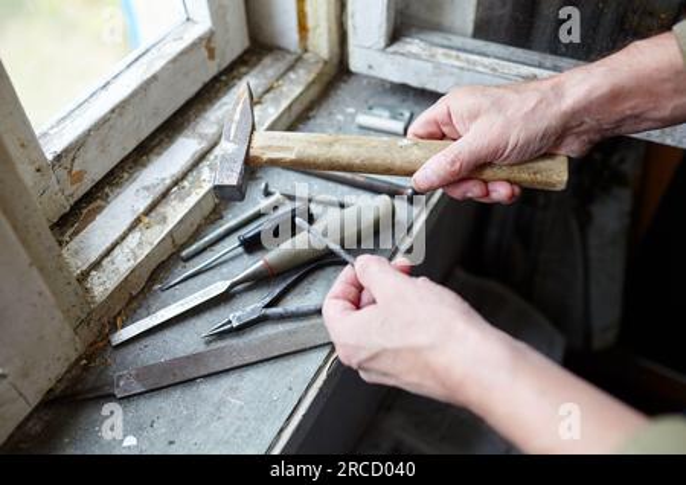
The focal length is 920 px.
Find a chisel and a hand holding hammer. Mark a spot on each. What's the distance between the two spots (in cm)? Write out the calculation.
Chisel: pixel (275, 260), depth ≈ 77.5 cm
Hand holding hammer: pixel (349, 154), depth ≈ 74.0 cm
Gap across the image ≈ 10.5 cm
Depth gap = 77.5 - 74.0 = 3.5 cm
Distance = √(gap across the image² + depth gap²) = √(10.5² + 3.5²) = 11.1 cm
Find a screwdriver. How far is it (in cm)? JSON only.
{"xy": [247, 241], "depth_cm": 79.5}
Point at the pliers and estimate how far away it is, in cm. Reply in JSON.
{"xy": [269, 299], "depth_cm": 76.5}
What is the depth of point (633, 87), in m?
0.748
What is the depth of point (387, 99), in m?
0.938
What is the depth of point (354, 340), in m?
0.677
